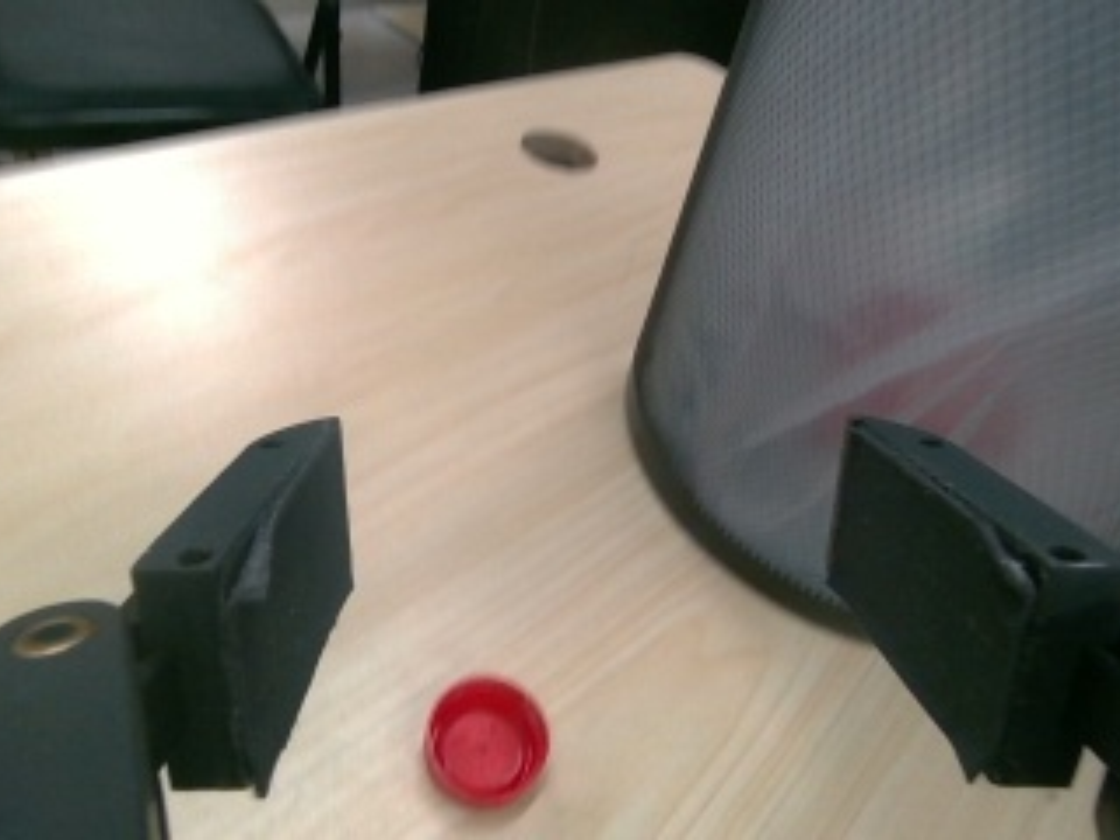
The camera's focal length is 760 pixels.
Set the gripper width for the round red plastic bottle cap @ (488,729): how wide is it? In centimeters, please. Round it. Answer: 3 centimeters
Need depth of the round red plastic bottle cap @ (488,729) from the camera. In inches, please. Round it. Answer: 8 inches
